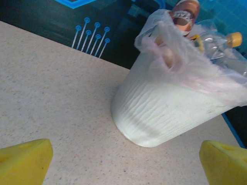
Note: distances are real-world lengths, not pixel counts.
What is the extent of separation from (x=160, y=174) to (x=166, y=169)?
2.9 cm

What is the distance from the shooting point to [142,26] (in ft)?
1.76

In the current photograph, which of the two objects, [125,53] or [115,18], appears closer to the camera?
[115,18]

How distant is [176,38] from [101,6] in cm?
33.8

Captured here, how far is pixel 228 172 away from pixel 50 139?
348mm

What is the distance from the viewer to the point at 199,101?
10.34 inches

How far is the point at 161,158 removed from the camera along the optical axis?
44.8 cm

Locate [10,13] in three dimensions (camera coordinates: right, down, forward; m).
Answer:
(-0.359, -0.251, 0.475)

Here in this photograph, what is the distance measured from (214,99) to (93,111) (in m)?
0.31

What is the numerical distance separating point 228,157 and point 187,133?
0.57 metres

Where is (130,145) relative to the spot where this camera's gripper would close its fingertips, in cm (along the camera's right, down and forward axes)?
(1.8, 11.7, 33.3)

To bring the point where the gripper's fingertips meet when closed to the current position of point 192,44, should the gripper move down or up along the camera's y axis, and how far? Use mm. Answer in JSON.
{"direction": "up", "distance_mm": 109}

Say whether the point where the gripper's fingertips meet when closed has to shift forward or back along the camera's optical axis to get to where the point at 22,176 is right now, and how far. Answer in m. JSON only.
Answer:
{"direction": "back", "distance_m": 0.024}

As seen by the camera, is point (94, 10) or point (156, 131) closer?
point (156, 131)

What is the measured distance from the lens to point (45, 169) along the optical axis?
87mm

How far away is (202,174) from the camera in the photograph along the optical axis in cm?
49.0

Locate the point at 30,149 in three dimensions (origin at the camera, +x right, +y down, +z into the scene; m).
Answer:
(-0.047, 0.029, 0.075)

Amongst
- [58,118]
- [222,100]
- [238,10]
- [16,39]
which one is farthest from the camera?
[238,10]

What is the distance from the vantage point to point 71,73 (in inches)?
19.33

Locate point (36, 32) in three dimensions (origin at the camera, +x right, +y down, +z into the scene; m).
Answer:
(-0.306, -0.211, 0.524)

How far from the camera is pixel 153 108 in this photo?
32.8 cm

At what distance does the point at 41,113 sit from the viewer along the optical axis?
1.190 feet

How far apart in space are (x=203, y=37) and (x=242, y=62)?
0.505 ft

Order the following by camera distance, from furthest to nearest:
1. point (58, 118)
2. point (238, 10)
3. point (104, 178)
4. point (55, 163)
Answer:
1. point (238, 10)
2. point (58, 118)
3. point (104, 178)
4. point (55, 163)

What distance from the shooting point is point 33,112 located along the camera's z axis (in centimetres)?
35.4

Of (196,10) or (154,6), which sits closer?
(196,10)

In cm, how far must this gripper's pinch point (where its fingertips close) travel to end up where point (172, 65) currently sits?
19.1
